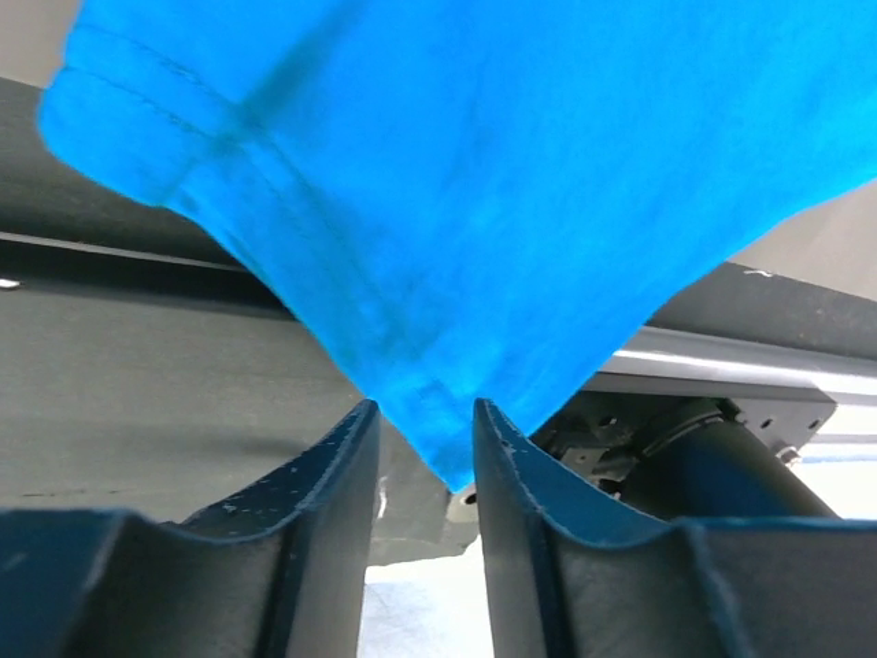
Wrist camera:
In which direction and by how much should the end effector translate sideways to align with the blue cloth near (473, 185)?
Maybe 1.2 cm right.

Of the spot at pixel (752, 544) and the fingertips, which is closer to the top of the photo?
The fingertips are closer to the top edge than the spot at pixel (752, 544).

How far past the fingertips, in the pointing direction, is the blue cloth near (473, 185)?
2.9 cm forward.

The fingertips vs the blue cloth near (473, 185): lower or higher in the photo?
In the photo, the fingertips appear lower than the blue cloth near (473, 185).

